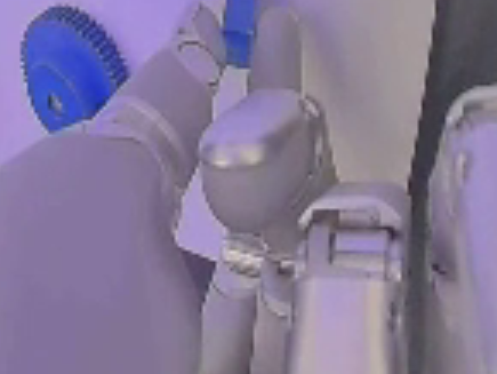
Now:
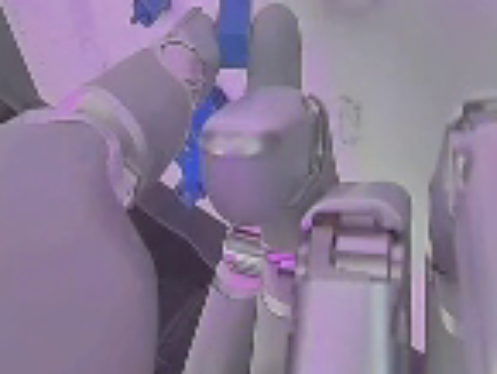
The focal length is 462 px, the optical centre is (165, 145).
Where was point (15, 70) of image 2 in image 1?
out of view
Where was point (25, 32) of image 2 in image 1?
out of view
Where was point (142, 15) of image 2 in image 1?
out of view
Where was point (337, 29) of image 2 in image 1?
out of view
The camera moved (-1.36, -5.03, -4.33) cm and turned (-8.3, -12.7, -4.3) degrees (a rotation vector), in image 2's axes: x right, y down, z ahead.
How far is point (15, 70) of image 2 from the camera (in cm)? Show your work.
In image 1: out of view, so can't triangulate
Depth ≈ 50.6 cm
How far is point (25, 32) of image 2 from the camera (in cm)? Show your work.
In image 1: out of view, so can't triangulate
Depth ≈ 39.2 cm
